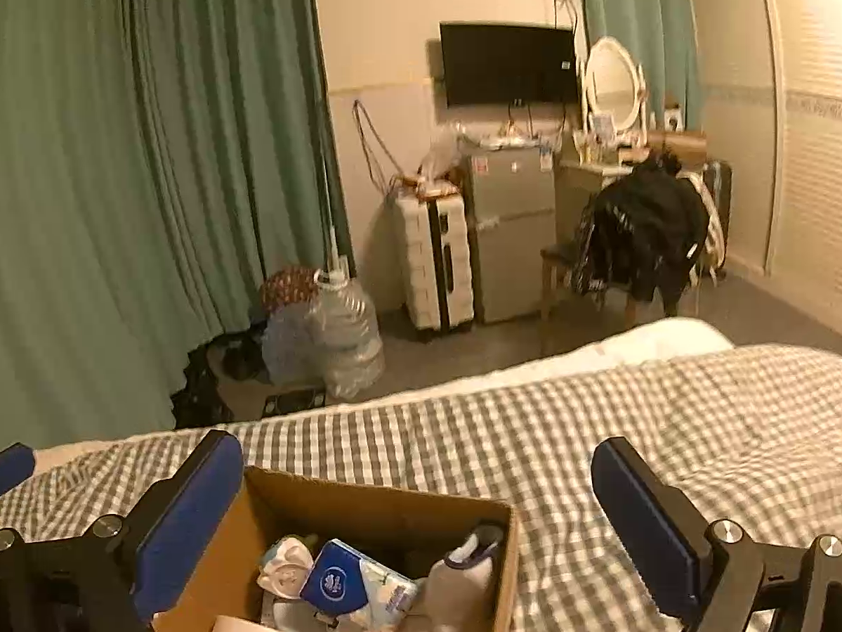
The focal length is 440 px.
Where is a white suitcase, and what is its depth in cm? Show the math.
Pixel: (432, 228)
Edges: (401, 265), (469, 257)
Apparent span = sqrt((469 - 401)^2 + (265 - 257)^2) = 68 px
Real span: about 28.4 cm
Depth = focal length * real span / apparent span = 440 * 28.4 / 68 = 183.8 cm
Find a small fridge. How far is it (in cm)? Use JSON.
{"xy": [510, 188], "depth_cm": 175.5}
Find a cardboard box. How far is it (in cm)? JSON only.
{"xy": [284, 502], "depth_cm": 30.2}
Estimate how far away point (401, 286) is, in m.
2.213
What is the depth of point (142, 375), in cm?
134.2
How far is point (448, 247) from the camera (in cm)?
176.0
